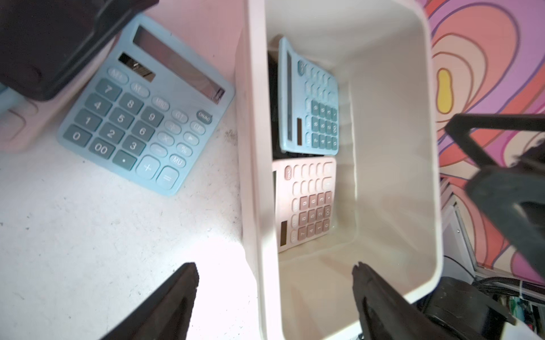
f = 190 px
### Would it be wrong to say the blue calculator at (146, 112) is in the right half of the picture?
yes

### The blue calculator lands on which side, right or left, if the image is flipped side-to-side?
right

